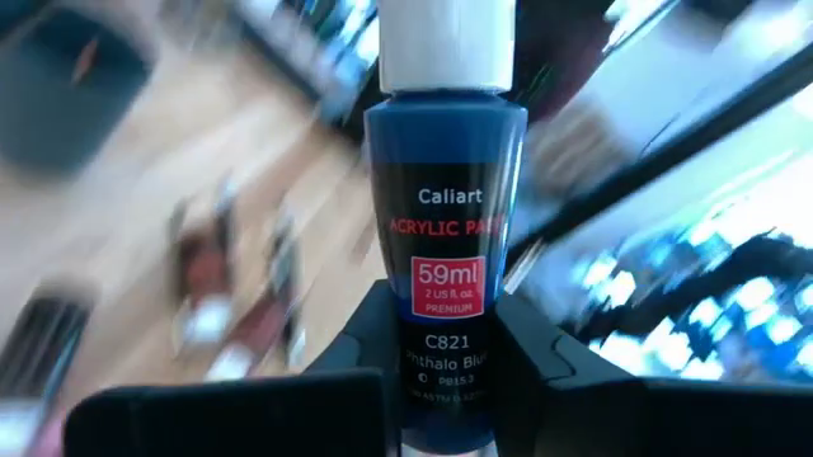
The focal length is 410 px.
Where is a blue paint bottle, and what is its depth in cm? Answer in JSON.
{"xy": [445, 128], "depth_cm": 6.8}
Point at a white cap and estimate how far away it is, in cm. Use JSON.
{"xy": [447, 37], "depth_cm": 6.8}
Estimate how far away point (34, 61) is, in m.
0.235
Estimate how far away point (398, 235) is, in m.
0.078
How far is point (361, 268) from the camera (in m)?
0.528
